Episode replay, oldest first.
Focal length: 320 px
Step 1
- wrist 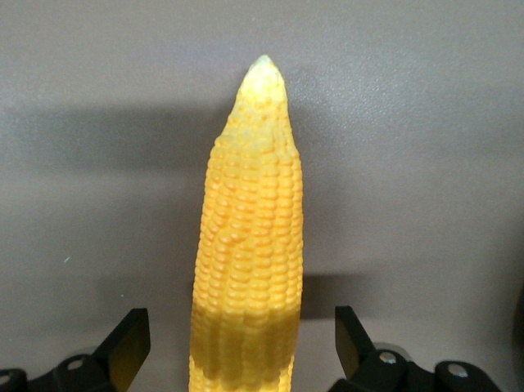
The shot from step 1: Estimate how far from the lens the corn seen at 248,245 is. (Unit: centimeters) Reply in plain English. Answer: It's about 12.1 cm away.
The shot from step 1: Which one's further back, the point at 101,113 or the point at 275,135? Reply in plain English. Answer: I'd go with the point at 101,113.
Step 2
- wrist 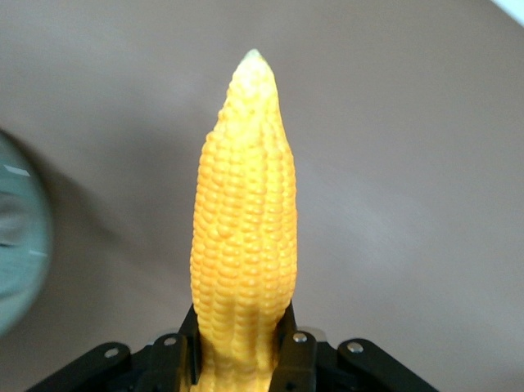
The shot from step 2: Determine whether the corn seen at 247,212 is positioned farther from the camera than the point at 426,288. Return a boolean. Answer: False
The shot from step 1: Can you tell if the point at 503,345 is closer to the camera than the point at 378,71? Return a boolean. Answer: False
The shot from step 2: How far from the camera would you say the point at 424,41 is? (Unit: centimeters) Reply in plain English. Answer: 32.7 cm from the camera.
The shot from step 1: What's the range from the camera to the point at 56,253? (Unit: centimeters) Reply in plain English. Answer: Around 16.1 cm.
